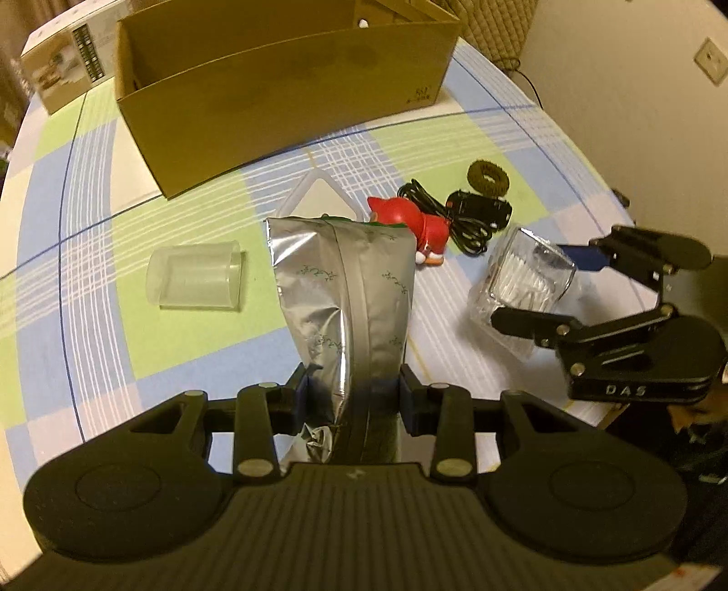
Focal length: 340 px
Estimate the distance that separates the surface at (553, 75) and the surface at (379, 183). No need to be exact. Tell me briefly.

Straight line: 34 inches.

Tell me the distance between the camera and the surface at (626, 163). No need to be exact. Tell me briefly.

Close to 26 inches.

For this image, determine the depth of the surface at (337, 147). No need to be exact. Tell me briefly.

Estimated at 13 inches.

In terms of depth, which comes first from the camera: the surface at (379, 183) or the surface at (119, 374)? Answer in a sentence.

It looks like the surface at (119, 374) is nearer.

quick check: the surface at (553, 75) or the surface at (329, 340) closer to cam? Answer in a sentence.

That's the surface at (329, 340).

